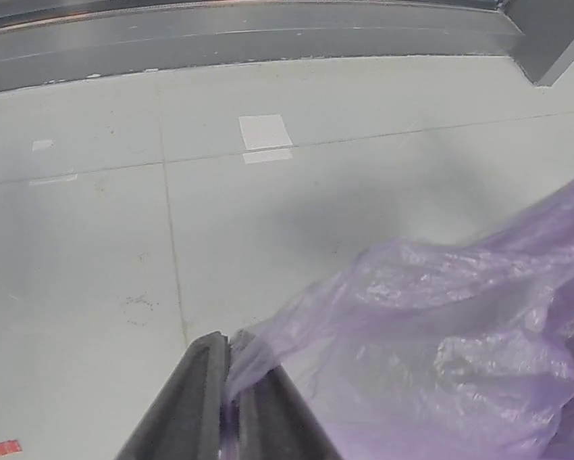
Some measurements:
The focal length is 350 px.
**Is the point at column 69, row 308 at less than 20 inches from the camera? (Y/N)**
Y

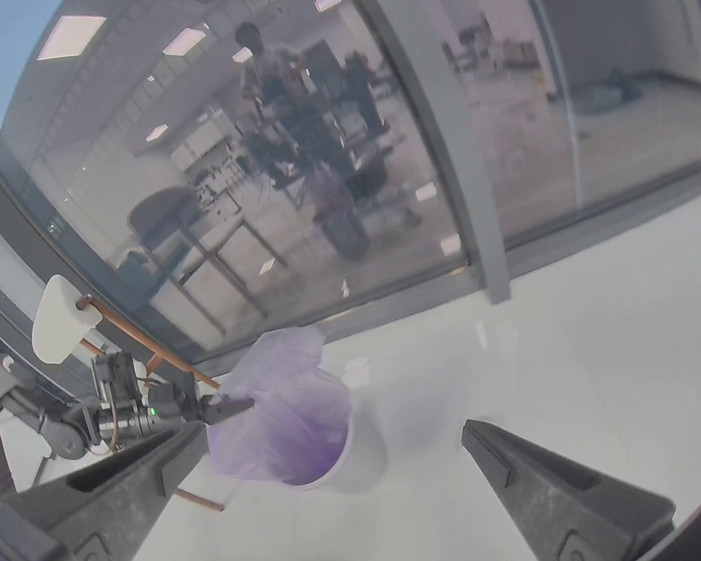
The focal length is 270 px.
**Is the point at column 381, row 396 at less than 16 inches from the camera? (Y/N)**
N

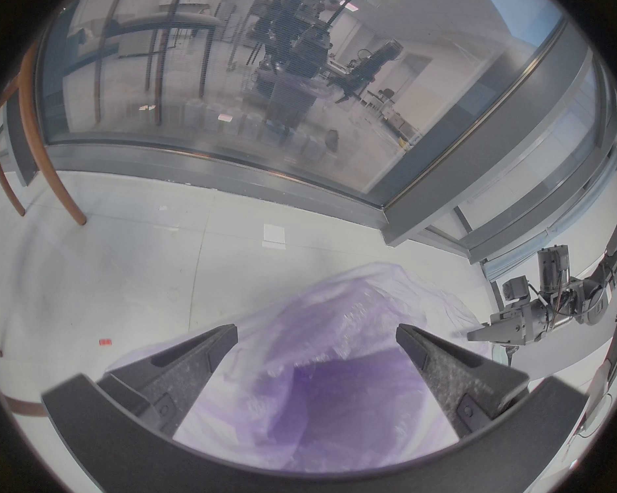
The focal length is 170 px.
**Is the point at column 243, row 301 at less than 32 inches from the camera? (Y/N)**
Y

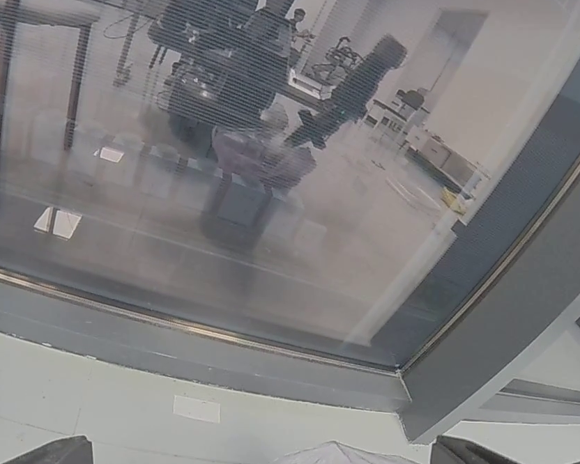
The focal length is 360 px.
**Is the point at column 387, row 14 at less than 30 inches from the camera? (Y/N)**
Y

